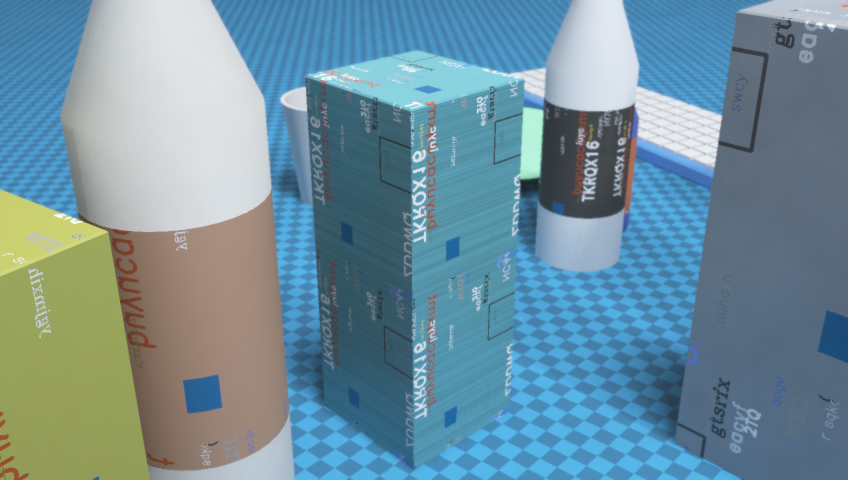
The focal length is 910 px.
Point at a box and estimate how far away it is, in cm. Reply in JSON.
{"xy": [416, 245], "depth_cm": 38.9}
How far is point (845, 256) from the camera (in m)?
0.36
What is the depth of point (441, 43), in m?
1.23
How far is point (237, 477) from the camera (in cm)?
38.8
